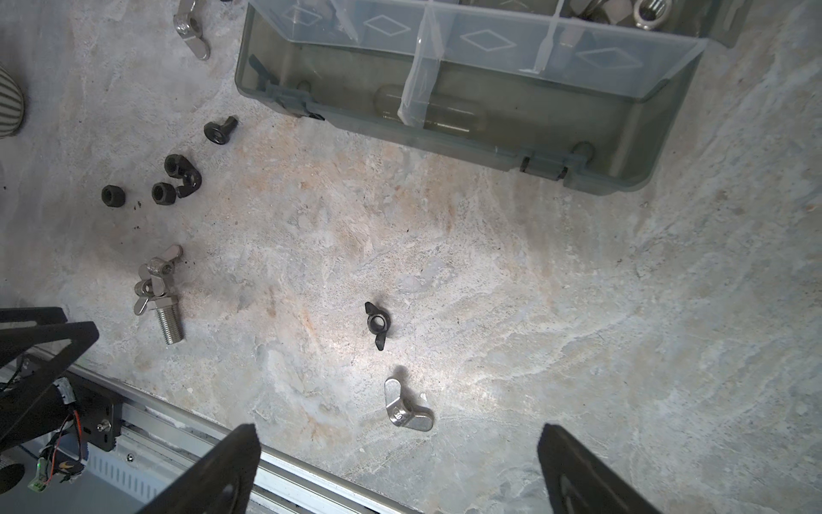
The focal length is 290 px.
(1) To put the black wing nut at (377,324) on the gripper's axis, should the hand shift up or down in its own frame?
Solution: In gripper coordinates, pointing straight at the black wing nut at (377,324) requires the gripper to move down.
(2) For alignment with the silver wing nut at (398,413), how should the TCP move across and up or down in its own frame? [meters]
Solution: Go 0.004 m to the right and 0.121 m down.
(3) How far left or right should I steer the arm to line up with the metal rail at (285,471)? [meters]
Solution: Probably 0.115 m to the left.
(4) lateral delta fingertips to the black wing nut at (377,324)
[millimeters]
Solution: Roughly 15 mm to the left.
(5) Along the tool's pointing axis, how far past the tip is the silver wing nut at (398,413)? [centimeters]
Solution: Approximately 10.9 cm.
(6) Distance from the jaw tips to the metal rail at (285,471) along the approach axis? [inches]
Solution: 4.9 in forward.
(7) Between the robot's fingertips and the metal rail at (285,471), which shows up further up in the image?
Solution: In the image, the robot's fingertips appear further up.
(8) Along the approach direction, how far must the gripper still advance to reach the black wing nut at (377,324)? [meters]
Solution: Looks like 0.154 m.
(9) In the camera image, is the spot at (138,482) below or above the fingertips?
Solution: In the camera image, the spot at (138,482) is below the fingertips.
